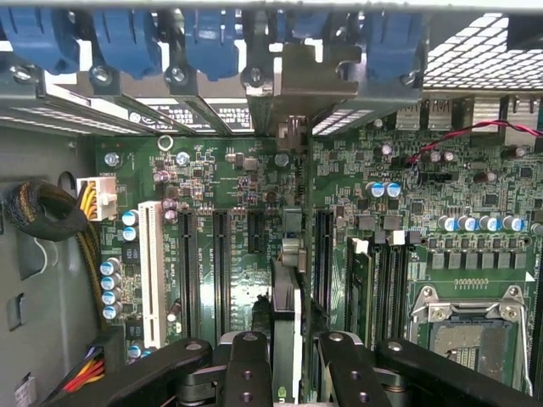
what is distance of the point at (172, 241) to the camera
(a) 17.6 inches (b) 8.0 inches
(b) 8.0 inches
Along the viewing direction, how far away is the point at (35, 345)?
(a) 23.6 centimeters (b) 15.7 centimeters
(b) 15.7 centimeters
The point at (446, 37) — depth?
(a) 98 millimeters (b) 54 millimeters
(a) 98 millimeters
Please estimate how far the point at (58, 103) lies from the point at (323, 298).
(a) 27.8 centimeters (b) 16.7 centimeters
(b) 16.7 centimeters
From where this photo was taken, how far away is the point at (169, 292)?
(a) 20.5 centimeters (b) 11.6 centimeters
(a) 20.5 centimeters
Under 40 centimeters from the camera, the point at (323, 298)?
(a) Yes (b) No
(a) Yes
